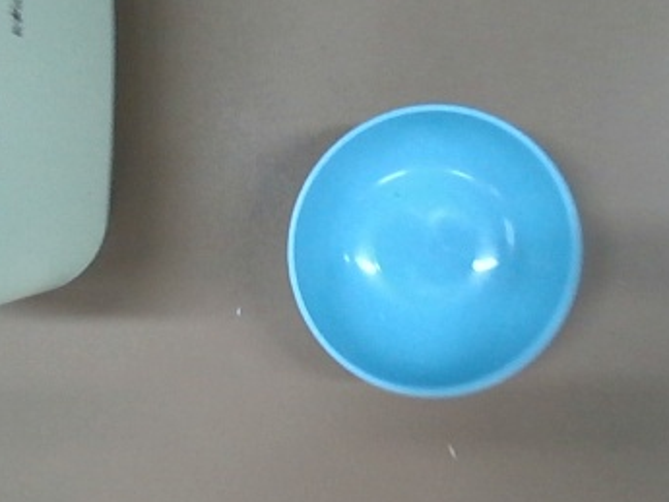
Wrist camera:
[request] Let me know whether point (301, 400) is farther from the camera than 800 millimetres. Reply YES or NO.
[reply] NO.
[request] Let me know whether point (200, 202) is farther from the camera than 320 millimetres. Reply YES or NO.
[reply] YES.
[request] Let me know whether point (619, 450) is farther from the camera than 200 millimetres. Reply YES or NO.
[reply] YES.
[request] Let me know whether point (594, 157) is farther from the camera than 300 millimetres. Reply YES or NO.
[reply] YES.
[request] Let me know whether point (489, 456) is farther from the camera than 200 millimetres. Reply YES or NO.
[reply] YES.
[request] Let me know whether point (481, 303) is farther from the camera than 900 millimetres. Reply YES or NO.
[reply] NO.
